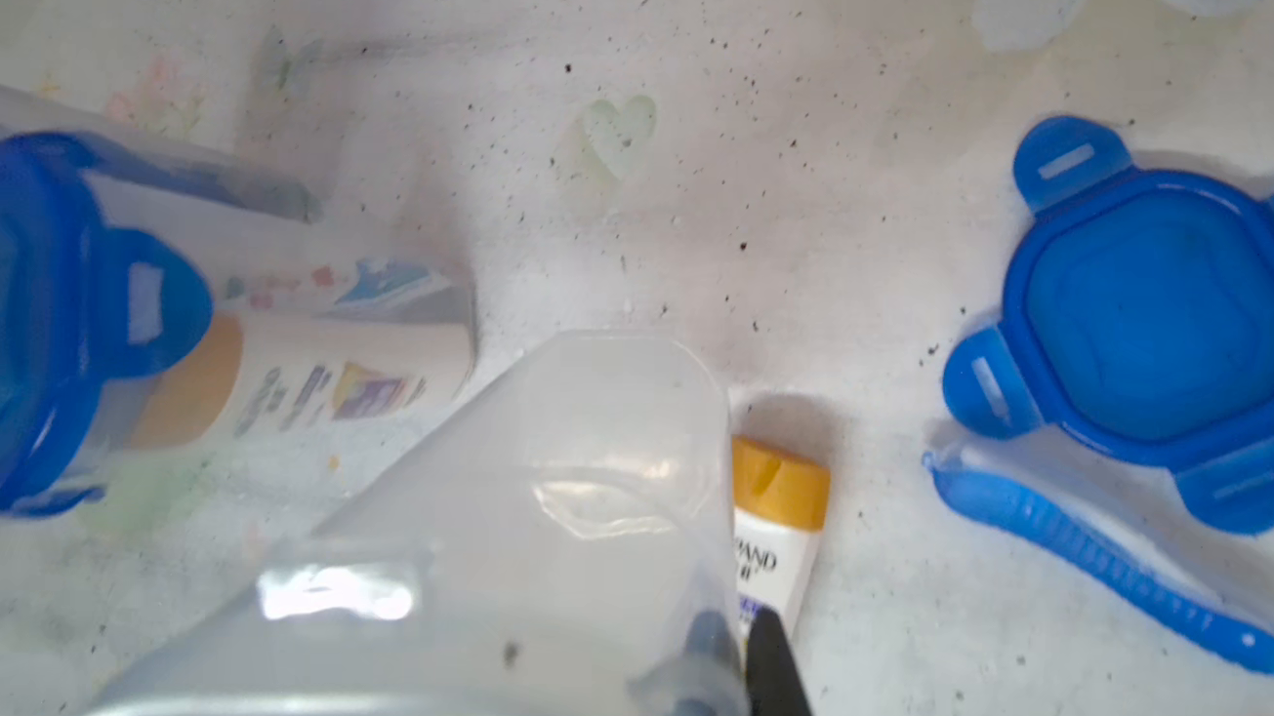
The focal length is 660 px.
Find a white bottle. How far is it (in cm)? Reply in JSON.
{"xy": [783, 489], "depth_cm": 22.1}
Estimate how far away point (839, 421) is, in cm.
24.1
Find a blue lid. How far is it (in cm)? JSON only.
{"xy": [1154, 342], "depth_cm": 20.7}
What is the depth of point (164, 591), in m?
0.332
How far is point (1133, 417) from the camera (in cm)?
20.7
